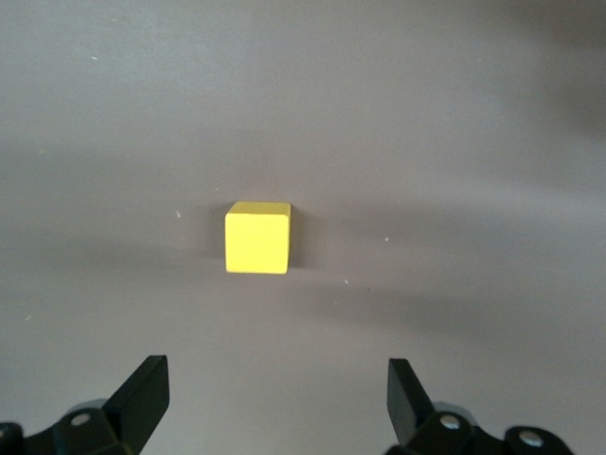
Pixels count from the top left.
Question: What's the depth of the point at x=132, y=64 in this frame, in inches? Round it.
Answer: 12 inches

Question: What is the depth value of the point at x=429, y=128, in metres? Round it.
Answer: 0.32 metres

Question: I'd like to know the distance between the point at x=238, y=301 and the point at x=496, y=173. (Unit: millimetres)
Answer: 264 millimetres

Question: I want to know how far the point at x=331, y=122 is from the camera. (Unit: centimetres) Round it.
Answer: 32 centimetres

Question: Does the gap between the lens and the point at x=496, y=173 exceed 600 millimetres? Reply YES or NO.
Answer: NO

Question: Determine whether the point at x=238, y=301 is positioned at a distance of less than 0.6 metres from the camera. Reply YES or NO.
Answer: YES

